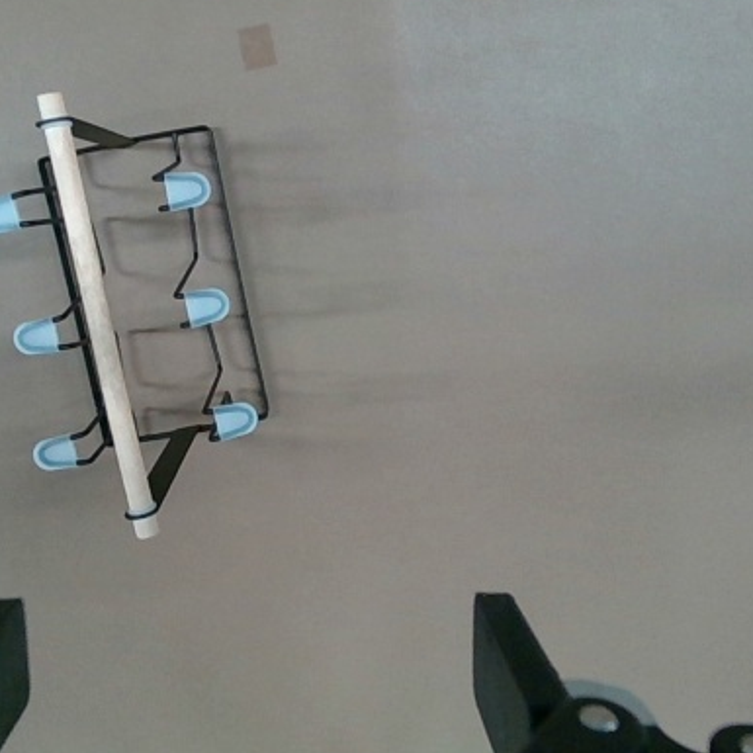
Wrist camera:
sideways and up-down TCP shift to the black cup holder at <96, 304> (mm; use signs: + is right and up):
-100, +51
